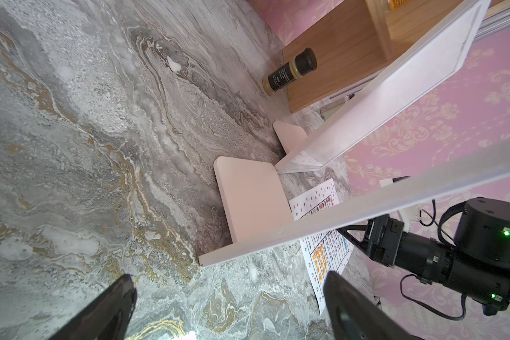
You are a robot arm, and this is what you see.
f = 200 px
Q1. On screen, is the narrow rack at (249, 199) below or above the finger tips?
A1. Above.

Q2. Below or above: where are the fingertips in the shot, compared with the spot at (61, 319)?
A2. Above.

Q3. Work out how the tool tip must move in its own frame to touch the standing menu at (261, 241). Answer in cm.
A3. Right 2.5 cm, down 2.7 cm and forward 5.1 cm.

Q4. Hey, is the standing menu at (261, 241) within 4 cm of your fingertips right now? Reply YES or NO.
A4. NO.

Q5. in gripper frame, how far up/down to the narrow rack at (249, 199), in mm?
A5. Down 74 mm.

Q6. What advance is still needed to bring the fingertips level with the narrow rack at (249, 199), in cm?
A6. 17.3 cm.

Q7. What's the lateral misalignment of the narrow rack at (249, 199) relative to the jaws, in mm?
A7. Right 29 mm.

